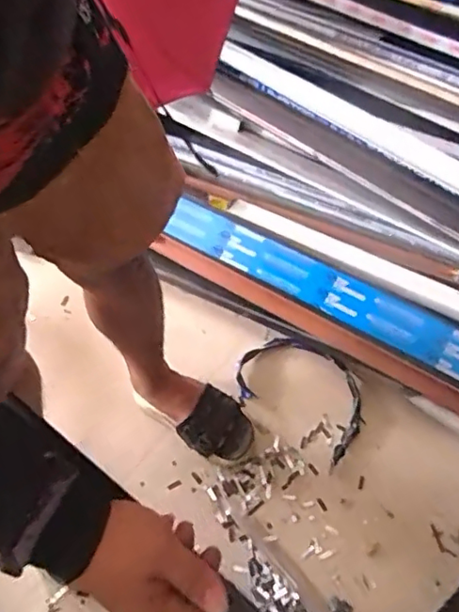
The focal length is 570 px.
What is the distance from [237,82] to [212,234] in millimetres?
382

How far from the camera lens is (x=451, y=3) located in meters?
1.479

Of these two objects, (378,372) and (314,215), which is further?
(314,215)

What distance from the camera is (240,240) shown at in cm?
116.5

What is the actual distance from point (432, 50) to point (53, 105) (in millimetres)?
1097

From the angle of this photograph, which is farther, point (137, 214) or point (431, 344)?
point (431, 344)

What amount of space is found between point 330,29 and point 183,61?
1.277ft

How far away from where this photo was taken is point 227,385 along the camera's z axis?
1.189 meters

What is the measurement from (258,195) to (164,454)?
0.611 m

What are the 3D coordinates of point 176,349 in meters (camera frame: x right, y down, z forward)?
(-0.112, 0.091, 1.231)

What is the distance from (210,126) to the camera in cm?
133.8

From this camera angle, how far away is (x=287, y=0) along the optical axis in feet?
4.654

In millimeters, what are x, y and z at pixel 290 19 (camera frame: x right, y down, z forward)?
(152, -718, 1406)

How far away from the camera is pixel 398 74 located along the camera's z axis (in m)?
1.326

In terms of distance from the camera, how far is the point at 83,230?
2.159 feet

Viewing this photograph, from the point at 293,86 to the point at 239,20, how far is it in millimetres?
234

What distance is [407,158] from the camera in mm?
1202

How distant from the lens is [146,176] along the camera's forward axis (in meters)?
0.691

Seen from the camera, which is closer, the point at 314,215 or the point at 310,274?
the point at 310,274

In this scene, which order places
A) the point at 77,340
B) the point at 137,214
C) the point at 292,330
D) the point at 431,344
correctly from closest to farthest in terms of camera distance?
the point at 137,214
the point at 431,344
the point at 292,330
the point at 77,340

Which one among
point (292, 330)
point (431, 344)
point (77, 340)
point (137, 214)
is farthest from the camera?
point (77, 340)

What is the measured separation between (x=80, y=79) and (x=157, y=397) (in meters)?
0.655

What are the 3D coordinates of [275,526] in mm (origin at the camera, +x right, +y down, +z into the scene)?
(83, 397, 1045)
